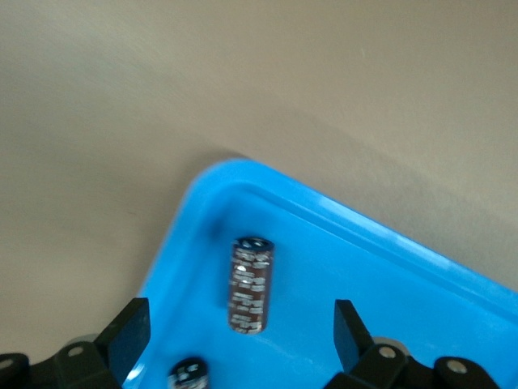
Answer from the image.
1. Grasp planning: width of the small dark-brown cylindrical electrolytic capacitor @ (252,253) (cm)? Roughly is fine. Answer in a sentence.
A gripper closing on the small dark-brown cylindrical electrolytic capacitor @ (252,253) needs an opening of about 3 centimetres.
2. Estimate the camera's range to the tray. Measure in cm. Roughly is fine. Tell me briefly.
The depth of the tray is 24 centimetres.
3. What's the physical length of the small dark-brown cylindrical electrolytic capacitor @ (252,253) (cm)? Roughly is fine. Answer in a sentence.
Along its longest axis, the small dark-brown cylindrical electrolytic capacitor @ (252,253) measures 7 centimetres.
4. From this vantage point, how far off is the small dark-brown cylindrical electrolytic capacitor @ (252,253) (cm)? Roughly is fine. Answer in a sentence.
Measured from the camera, the small dark-brown cylindrical electrolytic capacitor @ (252,253) is 20 centimetres away.
